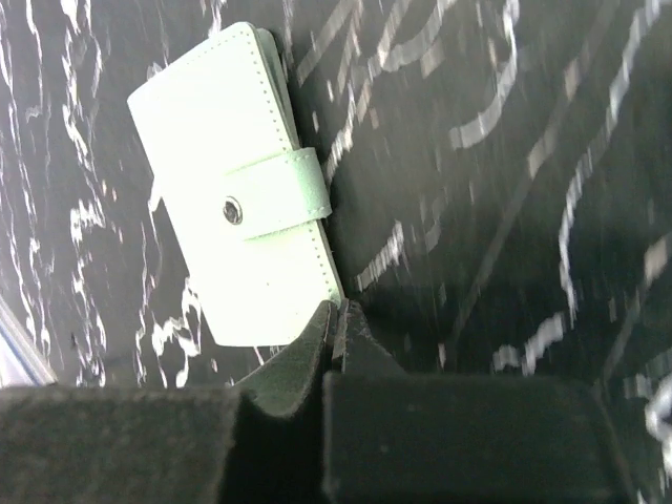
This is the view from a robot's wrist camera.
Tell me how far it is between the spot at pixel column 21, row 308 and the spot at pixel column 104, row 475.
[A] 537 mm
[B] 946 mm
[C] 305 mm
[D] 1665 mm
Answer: [A]
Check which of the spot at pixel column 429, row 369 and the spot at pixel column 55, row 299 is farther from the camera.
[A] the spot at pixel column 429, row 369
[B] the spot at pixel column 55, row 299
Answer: [B]
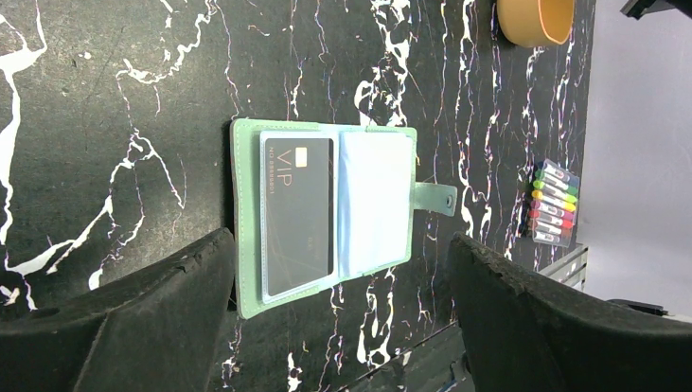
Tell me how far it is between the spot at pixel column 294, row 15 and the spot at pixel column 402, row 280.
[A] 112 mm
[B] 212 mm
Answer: [B]
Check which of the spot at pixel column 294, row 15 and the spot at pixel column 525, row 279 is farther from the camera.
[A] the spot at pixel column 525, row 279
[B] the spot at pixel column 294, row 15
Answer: [B]
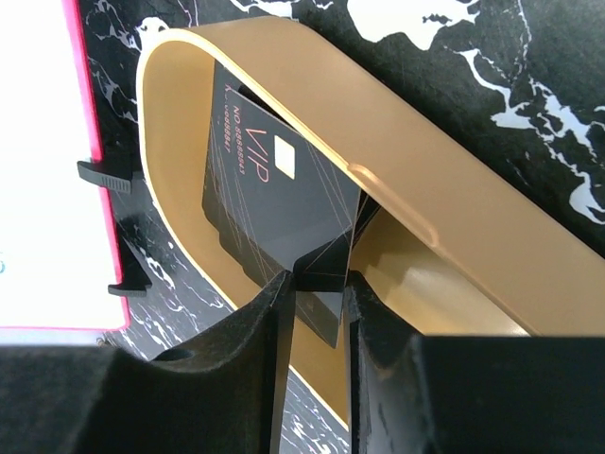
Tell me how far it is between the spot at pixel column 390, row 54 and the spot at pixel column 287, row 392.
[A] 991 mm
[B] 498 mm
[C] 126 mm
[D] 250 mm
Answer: [D]
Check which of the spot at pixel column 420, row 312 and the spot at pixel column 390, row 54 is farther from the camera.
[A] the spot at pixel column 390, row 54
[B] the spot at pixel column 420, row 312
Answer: [B]
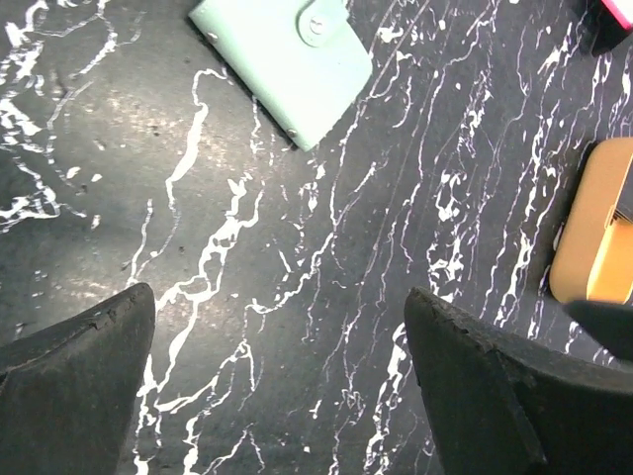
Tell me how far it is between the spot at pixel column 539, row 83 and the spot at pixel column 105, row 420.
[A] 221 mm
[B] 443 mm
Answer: [B]
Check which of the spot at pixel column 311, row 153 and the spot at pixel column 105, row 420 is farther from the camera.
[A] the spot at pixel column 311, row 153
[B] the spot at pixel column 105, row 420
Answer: [A]
